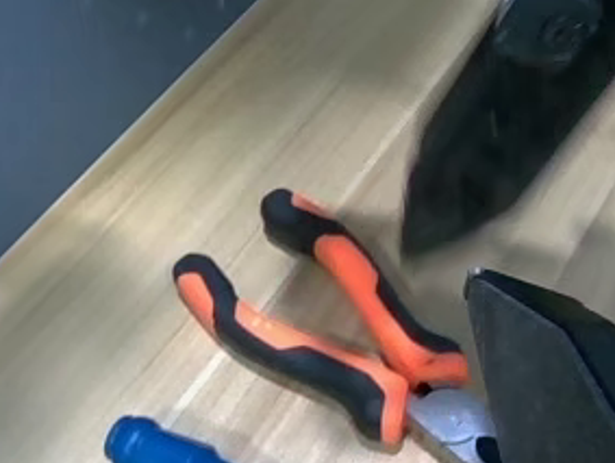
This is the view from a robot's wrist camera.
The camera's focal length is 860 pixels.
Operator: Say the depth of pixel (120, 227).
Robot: I'd say 361 mm.
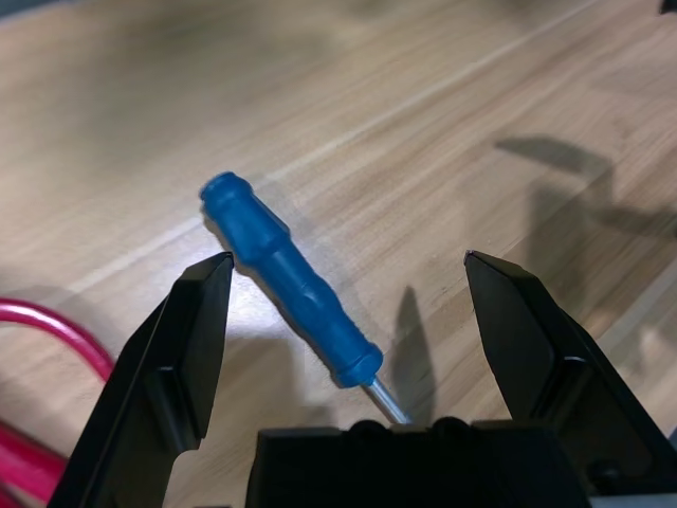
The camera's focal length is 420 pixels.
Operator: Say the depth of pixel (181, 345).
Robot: I'd say 80 mm.
